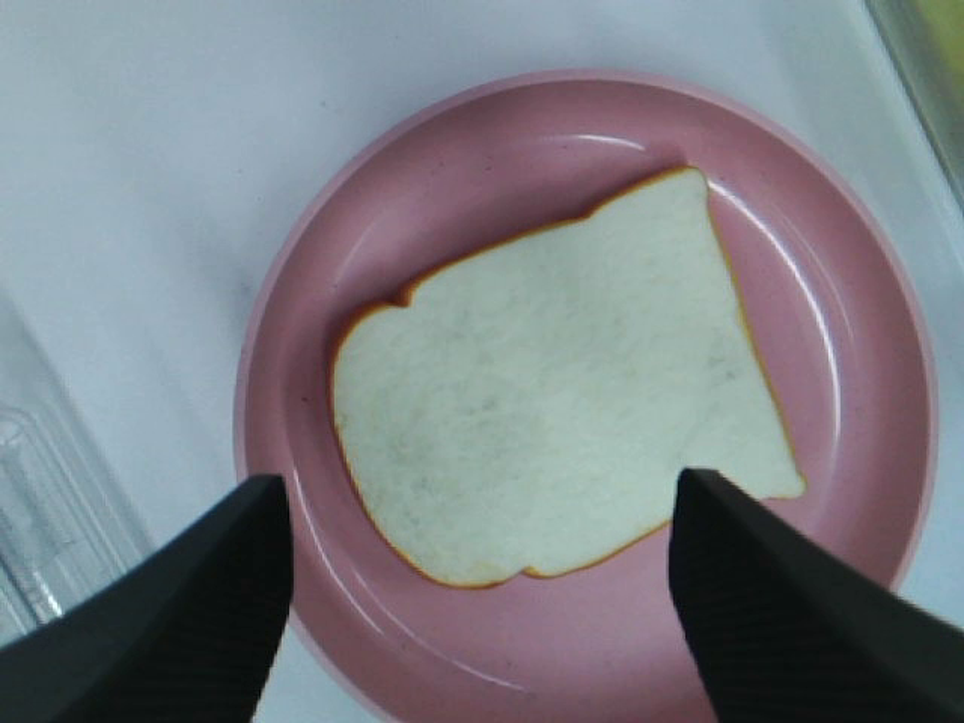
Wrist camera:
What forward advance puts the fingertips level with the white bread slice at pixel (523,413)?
About 9.5 cm along the axis.
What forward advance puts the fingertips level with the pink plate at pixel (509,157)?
About 13.9 cm along the axis.
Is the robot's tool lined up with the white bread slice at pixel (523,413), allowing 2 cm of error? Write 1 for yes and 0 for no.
0
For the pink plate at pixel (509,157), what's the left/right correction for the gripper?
1.2 cm right, more or less.
